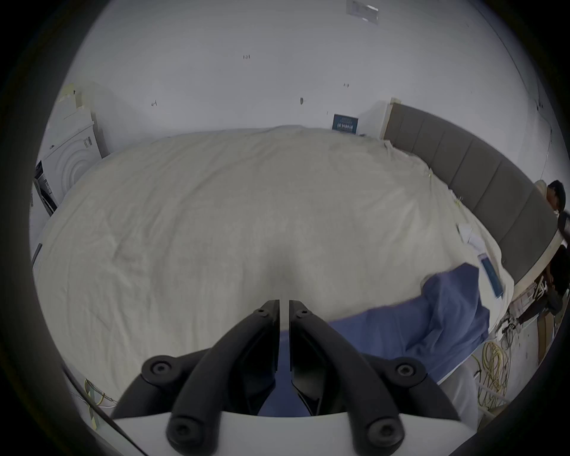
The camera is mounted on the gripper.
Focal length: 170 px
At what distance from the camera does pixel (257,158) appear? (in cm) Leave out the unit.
49.7

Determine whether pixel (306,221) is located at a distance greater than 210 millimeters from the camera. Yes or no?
yes

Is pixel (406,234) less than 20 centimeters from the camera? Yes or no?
no

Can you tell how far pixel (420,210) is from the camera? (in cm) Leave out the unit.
36.4

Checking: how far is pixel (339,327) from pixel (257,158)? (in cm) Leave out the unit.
49.3

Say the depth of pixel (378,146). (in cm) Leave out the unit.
72.5

